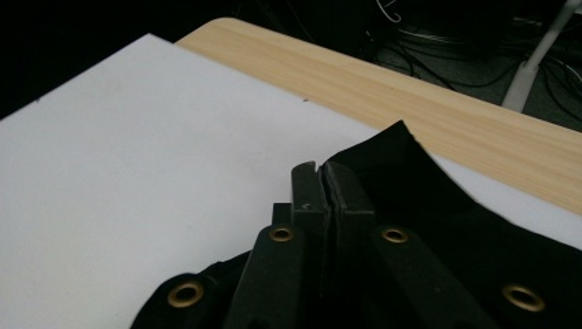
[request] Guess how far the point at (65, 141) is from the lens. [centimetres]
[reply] Approximately 22.7 cm
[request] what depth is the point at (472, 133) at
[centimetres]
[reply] Approximately 23.1 cm
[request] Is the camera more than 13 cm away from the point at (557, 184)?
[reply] Yes
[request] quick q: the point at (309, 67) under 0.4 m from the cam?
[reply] Yes
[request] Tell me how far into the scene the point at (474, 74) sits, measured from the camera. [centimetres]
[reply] Approximately 124.7 cm
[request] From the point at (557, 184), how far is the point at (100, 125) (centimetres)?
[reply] Approximately 33.5 cm
